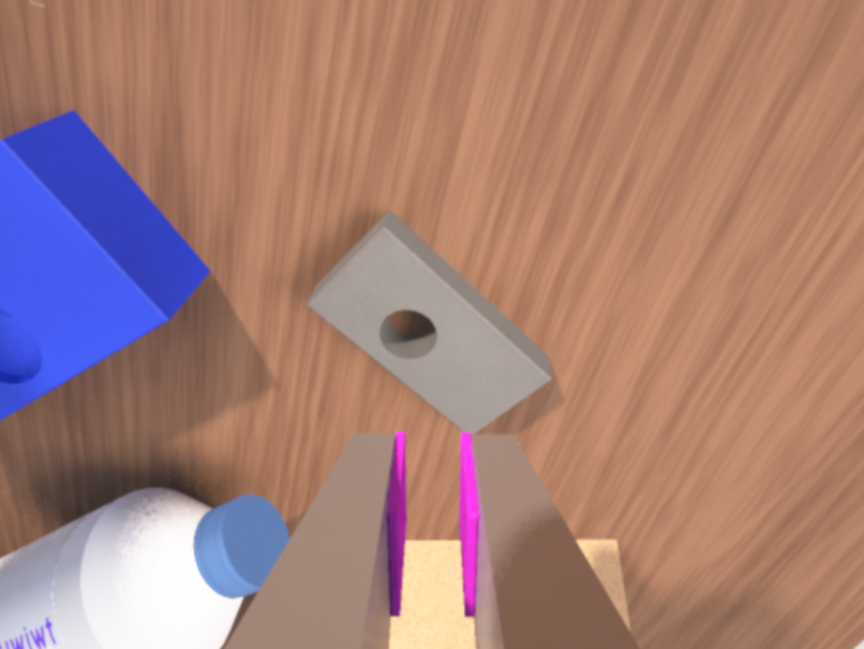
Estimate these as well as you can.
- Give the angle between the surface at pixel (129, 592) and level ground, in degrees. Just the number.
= 50
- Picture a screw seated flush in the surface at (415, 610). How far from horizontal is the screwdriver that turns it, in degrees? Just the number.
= 19
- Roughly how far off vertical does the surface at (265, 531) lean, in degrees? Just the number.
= 0
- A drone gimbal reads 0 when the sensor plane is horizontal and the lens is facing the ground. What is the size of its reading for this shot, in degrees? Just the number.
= 31
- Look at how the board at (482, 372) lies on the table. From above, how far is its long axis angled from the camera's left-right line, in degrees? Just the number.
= 44
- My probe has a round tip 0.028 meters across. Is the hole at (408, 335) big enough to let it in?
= nope
